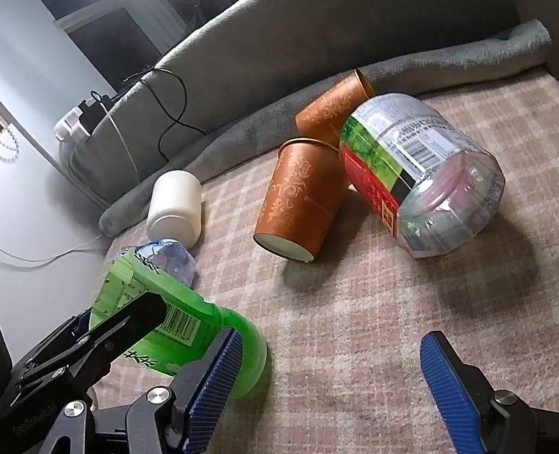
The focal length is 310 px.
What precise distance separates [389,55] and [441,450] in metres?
0.41

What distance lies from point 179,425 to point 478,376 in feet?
0.28

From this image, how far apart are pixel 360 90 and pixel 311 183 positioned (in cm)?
11.7

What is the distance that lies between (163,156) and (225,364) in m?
0.50

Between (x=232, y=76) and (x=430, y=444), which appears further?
(x=232, y=76)

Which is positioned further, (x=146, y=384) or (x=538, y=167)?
(x=146, y=384)

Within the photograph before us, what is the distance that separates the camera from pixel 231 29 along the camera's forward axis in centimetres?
34.4

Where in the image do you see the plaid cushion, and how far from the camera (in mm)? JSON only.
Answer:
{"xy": [554, 289], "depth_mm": 125}

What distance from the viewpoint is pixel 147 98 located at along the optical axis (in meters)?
0.44

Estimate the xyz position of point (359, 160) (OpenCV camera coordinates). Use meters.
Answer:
(0.050, -0.043, 0.193)

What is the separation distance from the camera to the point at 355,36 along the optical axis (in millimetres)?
326

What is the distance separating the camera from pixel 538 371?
108mm

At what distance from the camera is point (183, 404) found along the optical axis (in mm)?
73

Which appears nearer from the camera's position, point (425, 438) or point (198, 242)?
point (425, 438)

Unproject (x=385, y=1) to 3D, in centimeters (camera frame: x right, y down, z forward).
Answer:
(11.0, -27.1, 28.1)

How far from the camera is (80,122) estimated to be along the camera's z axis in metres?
0.49

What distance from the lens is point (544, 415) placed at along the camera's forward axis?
4.9 cm

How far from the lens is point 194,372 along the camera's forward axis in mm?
88
